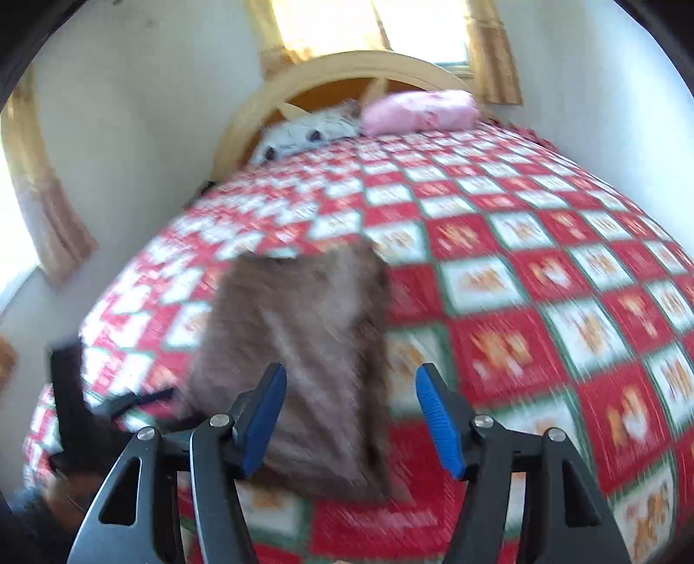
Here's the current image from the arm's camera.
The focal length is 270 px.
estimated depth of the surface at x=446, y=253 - 31.2 centimeters
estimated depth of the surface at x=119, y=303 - 49.3 centimeters
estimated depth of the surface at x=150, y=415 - 21.3 centimeters
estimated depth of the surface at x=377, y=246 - 35.1 centimeters
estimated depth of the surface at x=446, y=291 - 26.4 centimeters
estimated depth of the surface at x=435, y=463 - 14.0 centimeters
